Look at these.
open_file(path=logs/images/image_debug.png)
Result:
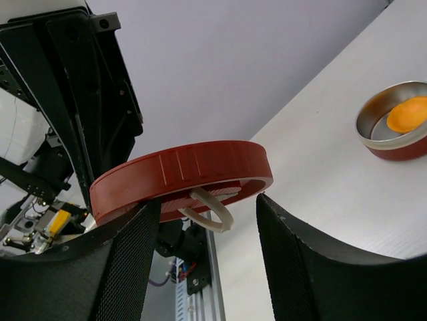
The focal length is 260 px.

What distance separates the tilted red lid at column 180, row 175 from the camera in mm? The camera is 120 millimeters from the tilted red lid at column 180, row 175.
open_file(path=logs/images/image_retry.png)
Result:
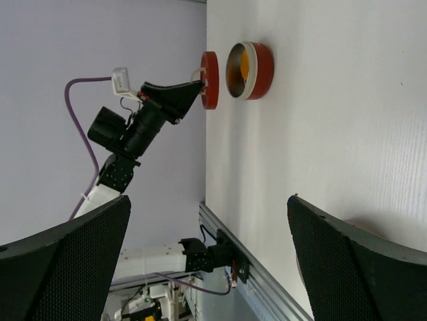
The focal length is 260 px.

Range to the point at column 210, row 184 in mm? I'd estimate 892 millimeters.
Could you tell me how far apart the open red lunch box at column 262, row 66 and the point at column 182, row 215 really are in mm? About 682 millimeters, straight-line.
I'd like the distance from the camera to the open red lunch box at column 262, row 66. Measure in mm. Close to 491 millimeters.
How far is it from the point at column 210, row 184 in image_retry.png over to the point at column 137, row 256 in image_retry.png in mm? approx 349 millimeters
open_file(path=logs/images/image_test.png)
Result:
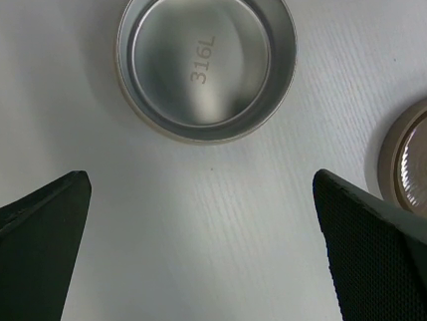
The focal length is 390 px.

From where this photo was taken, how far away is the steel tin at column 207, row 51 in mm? About 271 millimeters from the camera.
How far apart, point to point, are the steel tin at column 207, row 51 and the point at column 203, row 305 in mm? About 193 millimeters, straight-line.
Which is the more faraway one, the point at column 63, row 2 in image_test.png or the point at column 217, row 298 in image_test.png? The point at column 217, row 298 in image_test.png, I'd say.
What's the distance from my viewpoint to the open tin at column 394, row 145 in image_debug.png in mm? The open tin at column 394, row 145 in image_debug.png sits about 357 millimeters away.
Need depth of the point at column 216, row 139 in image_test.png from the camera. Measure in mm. Maybe 249 millimeters.
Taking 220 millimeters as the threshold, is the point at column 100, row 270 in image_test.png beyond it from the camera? Yes.
